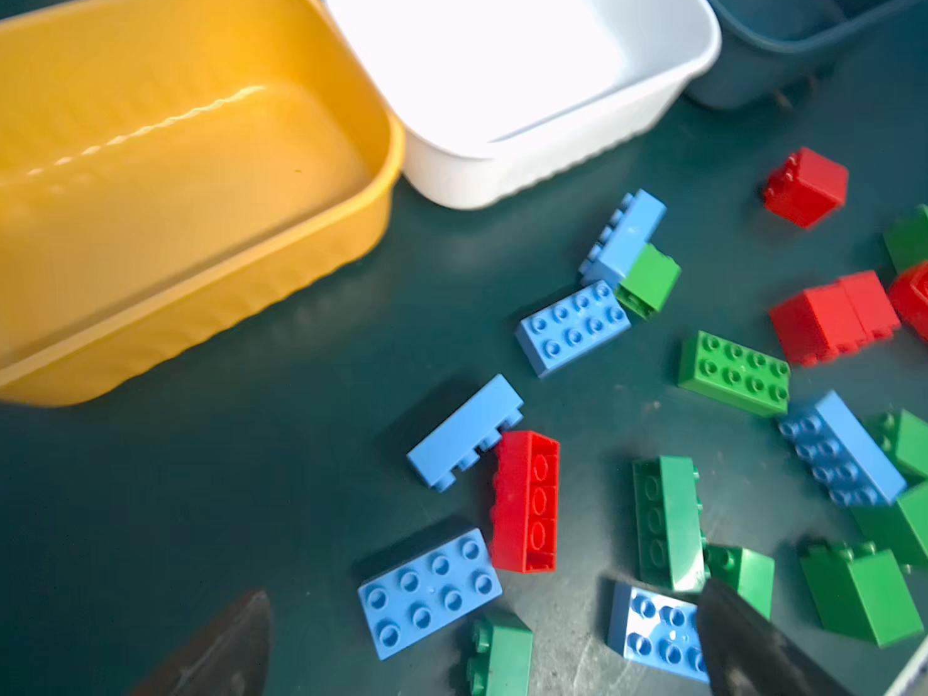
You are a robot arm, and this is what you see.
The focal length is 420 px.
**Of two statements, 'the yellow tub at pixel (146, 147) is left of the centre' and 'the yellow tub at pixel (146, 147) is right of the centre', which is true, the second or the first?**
the first

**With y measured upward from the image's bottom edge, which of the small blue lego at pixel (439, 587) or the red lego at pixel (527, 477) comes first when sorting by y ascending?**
the small blue lego

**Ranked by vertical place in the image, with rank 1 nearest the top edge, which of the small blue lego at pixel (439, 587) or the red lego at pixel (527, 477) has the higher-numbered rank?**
the small blue lego

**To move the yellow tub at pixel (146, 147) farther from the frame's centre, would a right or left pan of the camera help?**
right

